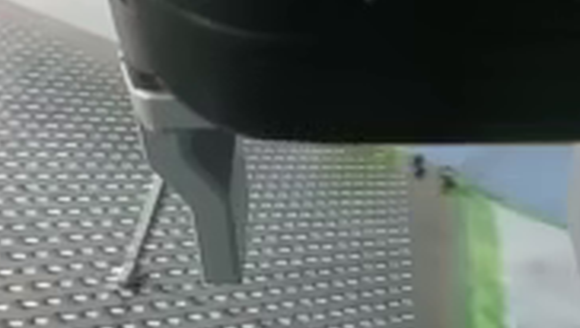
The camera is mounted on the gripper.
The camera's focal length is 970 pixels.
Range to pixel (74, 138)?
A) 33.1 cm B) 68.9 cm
B
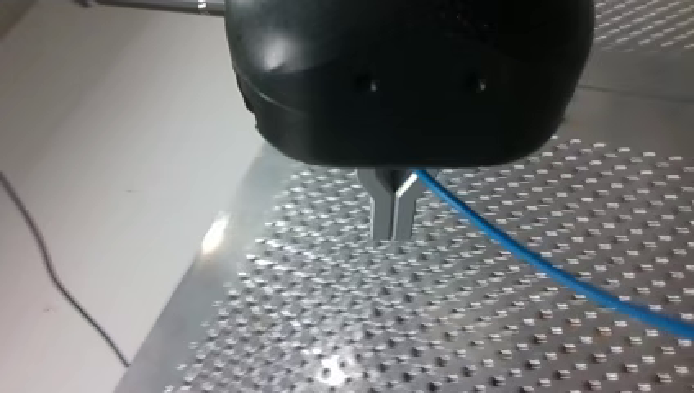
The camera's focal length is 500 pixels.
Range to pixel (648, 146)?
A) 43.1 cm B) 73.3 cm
A
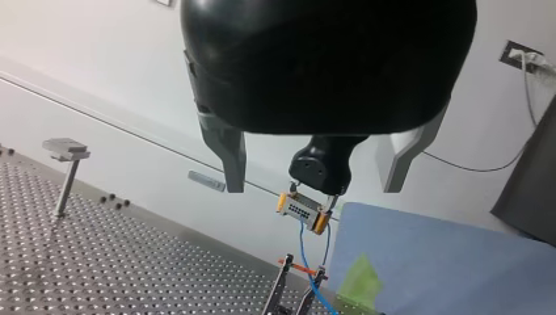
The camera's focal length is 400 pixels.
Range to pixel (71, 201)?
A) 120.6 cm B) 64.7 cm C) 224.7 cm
B
